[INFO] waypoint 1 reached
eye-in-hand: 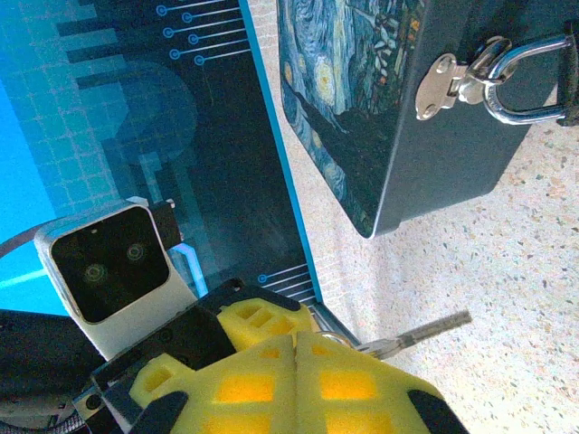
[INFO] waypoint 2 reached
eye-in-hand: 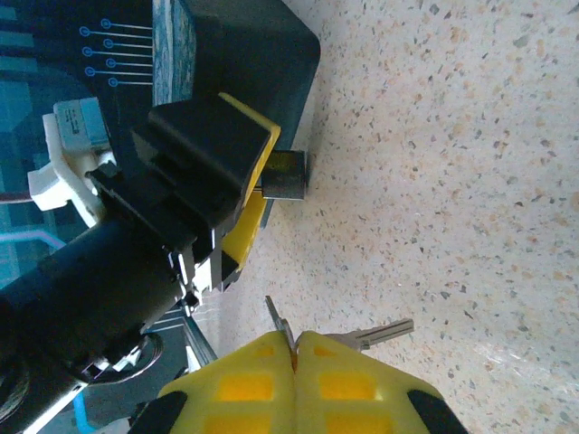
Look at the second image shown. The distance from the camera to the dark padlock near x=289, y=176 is 22.8 cm.
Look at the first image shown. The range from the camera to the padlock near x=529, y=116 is 11.7 cm.
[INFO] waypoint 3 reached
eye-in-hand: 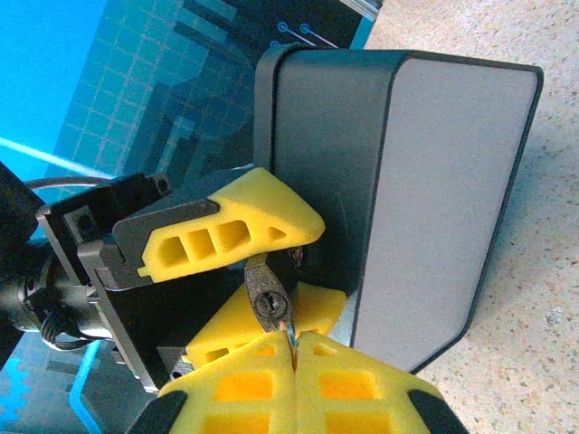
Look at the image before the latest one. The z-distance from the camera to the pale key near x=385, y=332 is 11.3 cm.
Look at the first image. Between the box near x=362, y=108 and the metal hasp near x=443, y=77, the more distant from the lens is the box.
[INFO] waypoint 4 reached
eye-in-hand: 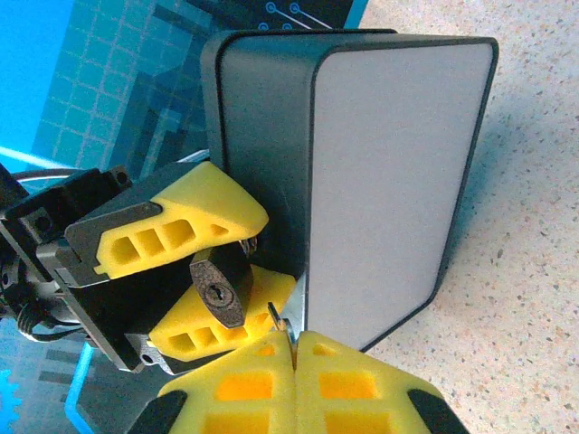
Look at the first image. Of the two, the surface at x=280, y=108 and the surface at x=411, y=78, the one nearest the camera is the surface at x=411, y=78.
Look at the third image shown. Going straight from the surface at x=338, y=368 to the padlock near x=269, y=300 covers 5.0 cm.
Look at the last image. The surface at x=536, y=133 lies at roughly 21.7 cm from the camera.
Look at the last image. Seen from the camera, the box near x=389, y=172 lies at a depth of 15.9 cm.
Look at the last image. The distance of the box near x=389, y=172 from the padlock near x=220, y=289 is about 9.0 cm.
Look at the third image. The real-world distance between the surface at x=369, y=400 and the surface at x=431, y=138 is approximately 10.2 cm.
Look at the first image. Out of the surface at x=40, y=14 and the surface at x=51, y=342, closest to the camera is the surface at x=51, y=342.
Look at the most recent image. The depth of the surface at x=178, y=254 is 13.0 cm.
